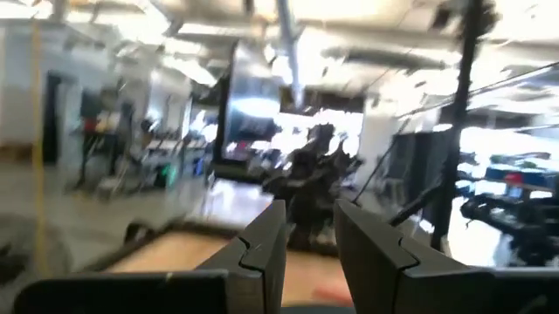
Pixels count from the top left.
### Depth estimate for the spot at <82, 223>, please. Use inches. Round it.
Its depth is about 117 in.

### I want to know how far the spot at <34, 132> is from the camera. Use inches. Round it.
I'd estimate 173 in.

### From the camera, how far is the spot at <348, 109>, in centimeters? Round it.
428 cm or so.

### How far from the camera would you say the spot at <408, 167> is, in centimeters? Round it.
It's roughly 390 cm from the lens.

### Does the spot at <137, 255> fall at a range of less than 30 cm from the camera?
no

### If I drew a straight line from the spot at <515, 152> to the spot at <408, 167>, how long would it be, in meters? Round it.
Close to 1.43 m.

